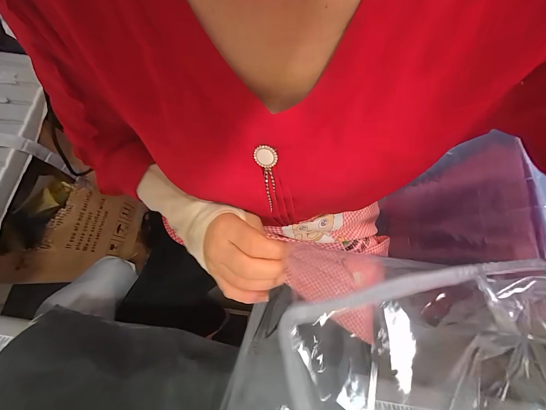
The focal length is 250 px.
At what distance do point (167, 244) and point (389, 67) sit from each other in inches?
21.73

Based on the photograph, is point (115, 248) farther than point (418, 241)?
Yes

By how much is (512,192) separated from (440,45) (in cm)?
36.6

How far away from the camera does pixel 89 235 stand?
2.354 ft

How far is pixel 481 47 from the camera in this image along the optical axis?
14.9 cm

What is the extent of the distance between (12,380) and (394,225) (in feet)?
2.377

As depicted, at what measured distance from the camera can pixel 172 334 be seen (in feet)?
1.034

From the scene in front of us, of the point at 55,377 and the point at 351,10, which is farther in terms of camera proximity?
the point at 55,377

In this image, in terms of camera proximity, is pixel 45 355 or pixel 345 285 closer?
pixel 45 355

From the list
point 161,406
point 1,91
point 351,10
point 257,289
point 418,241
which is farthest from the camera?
point 418,241

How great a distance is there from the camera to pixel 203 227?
25.3 cm

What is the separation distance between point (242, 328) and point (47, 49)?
90.0 cm

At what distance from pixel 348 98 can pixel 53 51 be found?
0.221 m

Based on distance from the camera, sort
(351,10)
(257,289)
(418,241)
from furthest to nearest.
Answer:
(418,241)
(257,289)
(351,10)

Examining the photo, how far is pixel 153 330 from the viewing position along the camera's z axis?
12.40 inches

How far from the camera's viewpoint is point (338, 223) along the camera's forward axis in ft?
1.358

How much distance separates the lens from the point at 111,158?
0.307 metres

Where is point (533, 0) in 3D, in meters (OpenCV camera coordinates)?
(0.138, -0.109, 0.134)

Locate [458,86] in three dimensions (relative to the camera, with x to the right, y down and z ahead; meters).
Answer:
(0.118, -0.075, 0.161)

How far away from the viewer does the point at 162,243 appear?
1.881 feet

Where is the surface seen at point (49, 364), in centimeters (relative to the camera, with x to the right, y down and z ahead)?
(-26.0, 18.6, 29.3)

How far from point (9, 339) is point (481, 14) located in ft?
1.748

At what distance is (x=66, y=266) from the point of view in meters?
0.652
